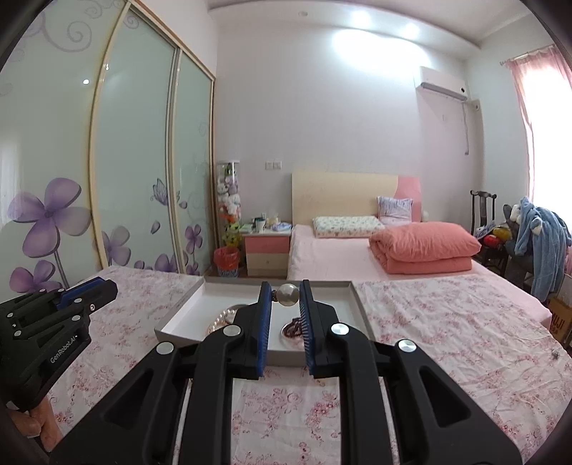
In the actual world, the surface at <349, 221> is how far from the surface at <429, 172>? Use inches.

Roughly 50.4 in.

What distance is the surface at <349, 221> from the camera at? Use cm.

It's about 210.8 cm away.

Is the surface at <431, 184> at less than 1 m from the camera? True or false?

False.

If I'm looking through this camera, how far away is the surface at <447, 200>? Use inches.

89.1 in or so.

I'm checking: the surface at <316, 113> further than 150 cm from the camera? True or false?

True.

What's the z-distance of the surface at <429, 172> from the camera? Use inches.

The camera is 87.0 in from the surface at <429, 172>.

